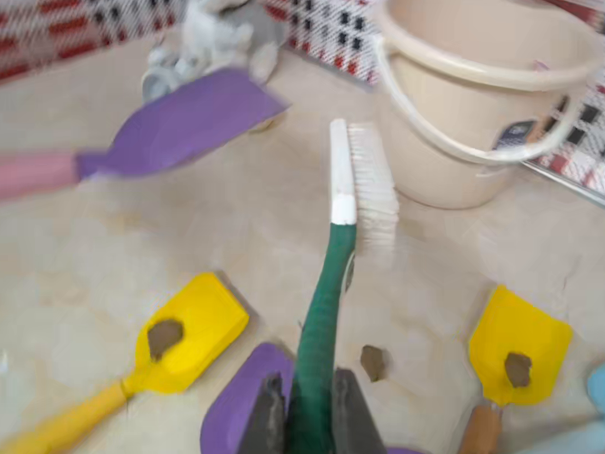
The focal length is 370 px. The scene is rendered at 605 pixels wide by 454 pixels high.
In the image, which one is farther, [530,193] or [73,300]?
[530,193]

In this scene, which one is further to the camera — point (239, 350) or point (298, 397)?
point (239, 350)

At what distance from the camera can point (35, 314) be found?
33.6cm

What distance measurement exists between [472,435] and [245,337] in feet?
0.611

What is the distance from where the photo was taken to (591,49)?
0.327 m

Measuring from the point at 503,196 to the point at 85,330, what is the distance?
477mm

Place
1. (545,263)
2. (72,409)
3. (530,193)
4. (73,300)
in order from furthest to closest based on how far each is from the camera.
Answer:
(530,193) → (545,263) → (73,300) → (72,409)

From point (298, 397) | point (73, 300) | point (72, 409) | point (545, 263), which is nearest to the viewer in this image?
point (298, 397)

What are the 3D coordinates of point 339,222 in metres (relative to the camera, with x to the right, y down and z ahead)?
(0.015, -0.002, 0.149)

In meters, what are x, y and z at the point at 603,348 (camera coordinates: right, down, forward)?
(0.276, 0.103, 0.351)

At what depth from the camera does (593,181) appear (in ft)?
1.691

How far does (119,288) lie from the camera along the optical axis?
1.171ft

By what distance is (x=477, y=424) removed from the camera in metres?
0.284

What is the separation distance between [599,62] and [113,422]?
1.553 ft

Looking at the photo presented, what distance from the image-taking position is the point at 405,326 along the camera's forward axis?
351mm

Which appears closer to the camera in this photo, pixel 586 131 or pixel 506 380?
pixel 506 380

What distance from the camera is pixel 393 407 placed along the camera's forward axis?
0.308 meters

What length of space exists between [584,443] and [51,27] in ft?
2.732

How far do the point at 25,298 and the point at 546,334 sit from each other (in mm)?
463

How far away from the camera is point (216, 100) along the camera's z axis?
204 mm

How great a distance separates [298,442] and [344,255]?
0.216ft

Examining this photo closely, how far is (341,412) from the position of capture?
82 mm

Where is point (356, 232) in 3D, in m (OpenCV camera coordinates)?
(0.023, 0.002, 0.155)
